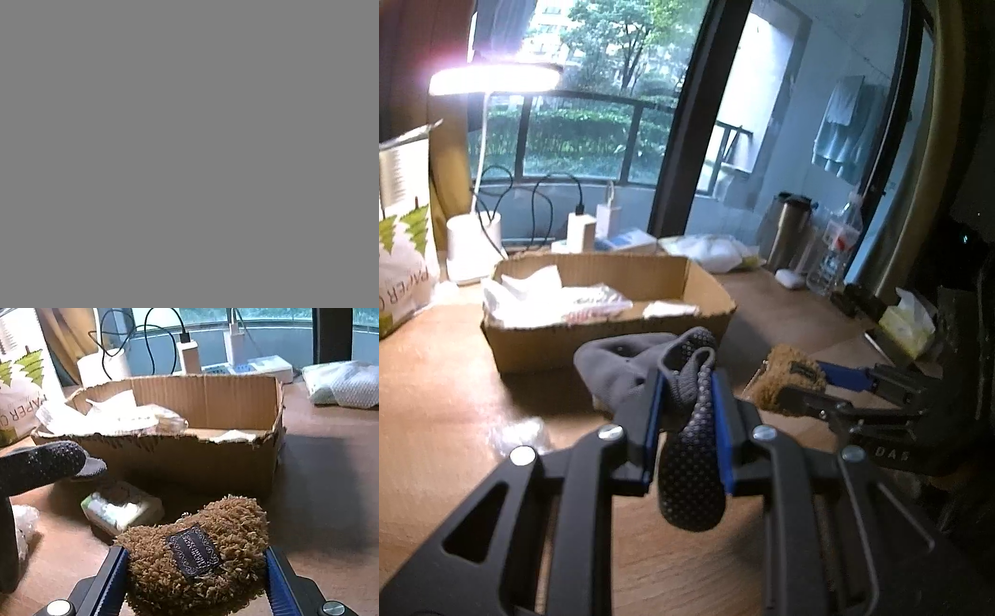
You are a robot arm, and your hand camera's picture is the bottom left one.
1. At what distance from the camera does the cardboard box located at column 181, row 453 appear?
0.242m
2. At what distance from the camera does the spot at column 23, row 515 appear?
0.248m
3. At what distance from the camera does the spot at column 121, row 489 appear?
0.261m
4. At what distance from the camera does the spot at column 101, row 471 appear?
0.169m
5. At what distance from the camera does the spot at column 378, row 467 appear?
0.255m
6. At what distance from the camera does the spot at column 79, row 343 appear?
0.523m
